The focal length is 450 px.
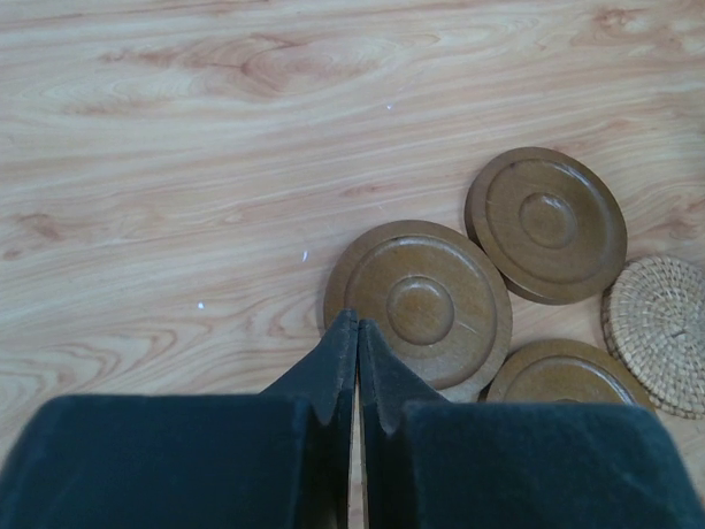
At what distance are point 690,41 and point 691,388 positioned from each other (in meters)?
0.310

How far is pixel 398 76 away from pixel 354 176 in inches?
3.62

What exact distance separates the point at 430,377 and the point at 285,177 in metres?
0.148

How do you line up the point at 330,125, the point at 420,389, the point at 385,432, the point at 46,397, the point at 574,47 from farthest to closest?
the point at 574,47, the point at 330,125, the point at 46,397, the point at 420,389, the point at 385,432

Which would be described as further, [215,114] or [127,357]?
[215,114]

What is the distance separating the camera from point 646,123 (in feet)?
1.136

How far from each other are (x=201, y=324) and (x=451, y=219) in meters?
0.164

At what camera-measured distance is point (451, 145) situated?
0.309 meters

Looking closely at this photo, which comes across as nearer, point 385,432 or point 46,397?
point 385,432

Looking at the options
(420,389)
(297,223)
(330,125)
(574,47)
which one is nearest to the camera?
(420,389)

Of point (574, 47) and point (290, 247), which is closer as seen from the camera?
point (290, 247)

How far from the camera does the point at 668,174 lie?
1.088 ft

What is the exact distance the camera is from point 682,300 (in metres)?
0.290

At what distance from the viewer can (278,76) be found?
12.07 inches

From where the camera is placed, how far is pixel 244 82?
0.301 metres

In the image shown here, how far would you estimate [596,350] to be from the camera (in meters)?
0.263

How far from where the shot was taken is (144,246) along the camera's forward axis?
25.2 centimetres

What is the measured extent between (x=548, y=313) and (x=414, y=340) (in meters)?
0.091

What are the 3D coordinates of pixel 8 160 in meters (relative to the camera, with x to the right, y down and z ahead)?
(-0.196, -0.059, 0.257)

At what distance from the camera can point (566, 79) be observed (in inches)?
13.72

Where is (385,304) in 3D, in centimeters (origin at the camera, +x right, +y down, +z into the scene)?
(1.9, 2.3, 25.5)

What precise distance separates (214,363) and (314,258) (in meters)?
0.081

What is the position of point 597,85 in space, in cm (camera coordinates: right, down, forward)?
(19.5, -14.2, 35.2)
